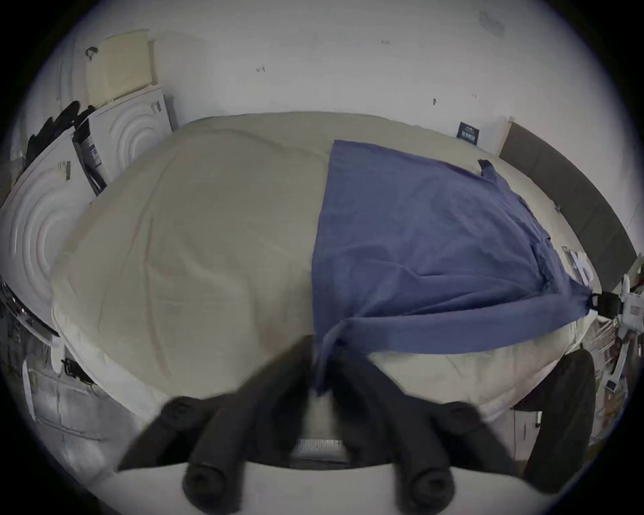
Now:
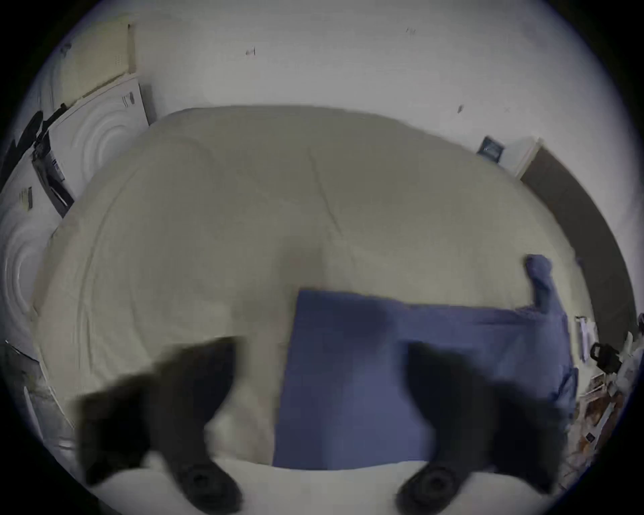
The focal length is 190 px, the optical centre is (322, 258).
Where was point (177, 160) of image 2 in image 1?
[227, 140]
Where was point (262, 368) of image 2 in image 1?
[314, 197]
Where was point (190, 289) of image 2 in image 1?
[265, 177]
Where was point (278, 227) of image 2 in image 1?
[313, 157]
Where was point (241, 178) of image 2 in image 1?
[282, 143]
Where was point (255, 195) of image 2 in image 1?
[295, 148]
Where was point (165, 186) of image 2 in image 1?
[226, 149]
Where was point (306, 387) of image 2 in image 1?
[341, 202]
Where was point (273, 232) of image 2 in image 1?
[310, 159]
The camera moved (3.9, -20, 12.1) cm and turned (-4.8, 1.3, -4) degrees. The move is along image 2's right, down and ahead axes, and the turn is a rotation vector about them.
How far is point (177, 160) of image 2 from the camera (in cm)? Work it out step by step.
In image 1: (227, 140)
Lens distortion: too large to triangulate
Estimated depth ≈ 28.9 cm
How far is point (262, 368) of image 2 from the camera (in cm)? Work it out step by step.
In image 1: (314, 197)
Lens distortion: too large to triangulate
Estimated depth ≈ 13.3 cm
